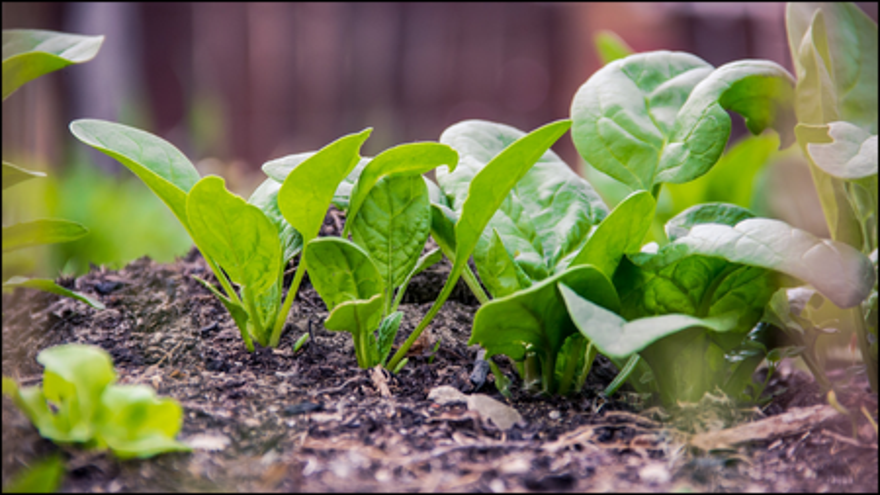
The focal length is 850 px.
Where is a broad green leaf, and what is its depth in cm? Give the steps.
Position in the image: (783, 255)
Edge pixels: (663, 247), (873, 276)
Apparent size = √((873 − 663)² + (276 − 247)²) = 212 px
True size ≈ 7.4 cm
Distance from the camera = focal length × true size ÷ apparent size = 850 × 7.4 ÷ 212 = 29.7 cm
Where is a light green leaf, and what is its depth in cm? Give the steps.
Position in the image: (671, 114)
Edge pixels: (572, 134), (791, 89)
Apparent size = √((791 − 572)² + (134 − 89)²) = 224 px
True size ≈ 10.1 cm
Distance from the camera = focal length × true size ÷ apparent size = 850 × 10.1 ÷ 224 = 38.3 cm
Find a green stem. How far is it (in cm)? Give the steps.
Position in the image: (427, 317)
Edge pixels: (390, 368), (460, 269)
Apparent size = √((460 − 390)² + (368 − 269)²) = 121 px
True size ≈ 5.3 cm
Distance from the camera = focal length × true size ÷ apparent size = 850 × 5.3 ÷ 121 = 37.2 cm
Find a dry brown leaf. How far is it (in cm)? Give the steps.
Position in the image: (767, 427)
Edge pixels: (693, 445), (837, 411)
Apparent size = √((837 − 693)² + (445 − 411)²) = 148 px
True size ≈ 5.5 cm
Distance from the camera = focal length × true size ÷ apparent size = 850 × 5.5 ÷ 148 = 31.6 cm
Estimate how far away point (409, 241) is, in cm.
37.0
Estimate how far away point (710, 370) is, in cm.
36.4
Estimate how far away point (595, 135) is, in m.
0.38
